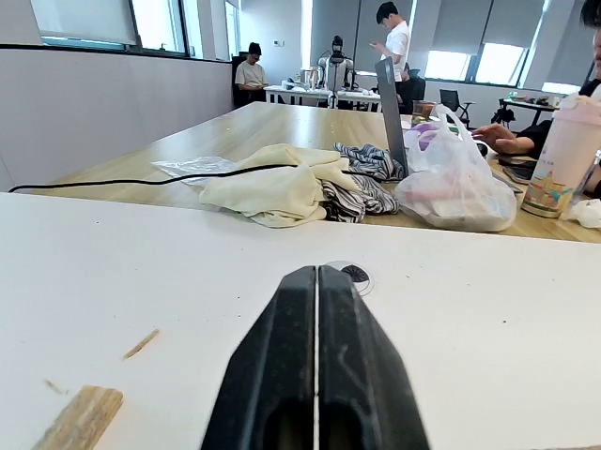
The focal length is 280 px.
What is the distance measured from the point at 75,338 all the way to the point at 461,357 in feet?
0.93

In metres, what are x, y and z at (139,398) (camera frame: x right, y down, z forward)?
(-0.101, 0.091, 0.169)

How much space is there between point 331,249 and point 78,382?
242 millimetres

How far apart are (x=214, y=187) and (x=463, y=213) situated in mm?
353

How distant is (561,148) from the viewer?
46.1cm

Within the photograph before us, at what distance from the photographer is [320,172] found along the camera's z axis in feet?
1.26

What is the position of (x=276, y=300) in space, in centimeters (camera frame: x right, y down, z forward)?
(-0.9, 1.4, 7.5)

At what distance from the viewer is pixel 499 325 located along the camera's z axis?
0.25 metres

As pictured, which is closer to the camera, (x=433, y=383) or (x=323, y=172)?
(x=433, y=383)

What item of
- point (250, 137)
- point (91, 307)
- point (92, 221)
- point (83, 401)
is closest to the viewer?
point (83, 401)

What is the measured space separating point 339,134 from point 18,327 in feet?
2.87

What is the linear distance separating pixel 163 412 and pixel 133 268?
0.491 feet

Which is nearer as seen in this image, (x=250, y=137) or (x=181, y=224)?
(x=181, y=224)

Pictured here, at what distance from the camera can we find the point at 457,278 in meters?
0.30

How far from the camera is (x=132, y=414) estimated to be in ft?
0.53

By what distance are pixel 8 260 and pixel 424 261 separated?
0.42 meters

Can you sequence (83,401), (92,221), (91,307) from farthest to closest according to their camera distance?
(92,221) → (91,307) → (83,401)

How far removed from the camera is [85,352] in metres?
0.19

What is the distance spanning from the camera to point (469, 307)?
0.27 metres

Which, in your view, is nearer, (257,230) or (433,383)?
(433,383)

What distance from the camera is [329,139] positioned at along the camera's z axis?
83.8 cm

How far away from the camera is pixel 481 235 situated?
396mm

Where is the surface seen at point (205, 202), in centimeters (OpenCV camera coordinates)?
(-14.2, -5.9, 38.7)
